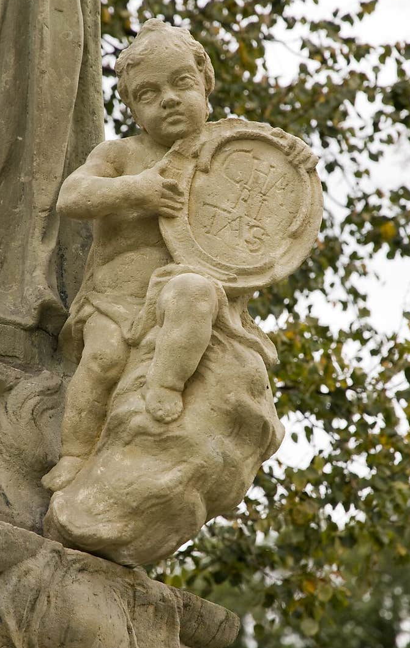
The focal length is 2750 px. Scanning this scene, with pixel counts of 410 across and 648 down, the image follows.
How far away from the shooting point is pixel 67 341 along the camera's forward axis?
8.23 meters

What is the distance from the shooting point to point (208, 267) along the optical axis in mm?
7720

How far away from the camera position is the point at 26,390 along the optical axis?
7.95m

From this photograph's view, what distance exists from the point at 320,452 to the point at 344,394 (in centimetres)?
36

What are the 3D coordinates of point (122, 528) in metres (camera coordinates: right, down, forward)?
(-0.22, 0.53, 7.19)

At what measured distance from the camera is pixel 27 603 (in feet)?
22.7

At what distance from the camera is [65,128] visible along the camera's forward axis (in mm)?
8712

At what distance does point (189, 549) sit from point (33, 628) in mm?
6937

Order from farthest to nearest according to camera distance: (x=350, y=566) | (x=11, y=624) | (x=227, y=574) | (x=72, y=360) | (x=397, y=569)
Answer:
(x=397, y=569) > (x=350, y=566) > (x=227, y=574) > (x=72, y=360) > (x=11, y=624)

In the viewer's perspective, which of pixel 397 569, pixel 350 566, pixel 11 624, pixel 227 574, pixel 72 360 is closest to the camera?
pixel 11 624

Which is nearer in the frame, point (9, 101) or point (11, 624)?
point (11, 624)

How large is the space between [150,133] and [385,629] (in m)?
30.9

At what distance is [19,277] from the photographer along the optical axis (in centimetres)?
842

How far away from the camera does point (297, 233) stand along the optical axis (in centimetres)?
789

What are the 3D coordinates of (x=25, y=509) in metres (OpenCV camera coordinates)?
(-0.50, 0.52, 7.64)

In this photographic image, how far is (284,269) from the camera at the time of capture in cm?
779

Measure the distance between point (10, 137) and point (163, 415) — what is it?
1.77 meters

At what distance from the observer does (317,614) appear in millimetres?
14004

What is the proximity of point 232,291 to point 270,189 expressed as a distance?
1.26ft

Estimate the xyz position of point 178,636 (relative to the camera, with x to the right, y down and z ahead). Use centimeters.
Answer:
(-8, 89, 780)

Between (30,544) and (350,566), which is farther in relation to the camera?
(350,566)

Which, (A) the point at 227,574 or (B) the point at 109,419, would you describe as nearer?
(B) the point at 109,419

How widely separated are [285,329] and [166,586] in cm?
682
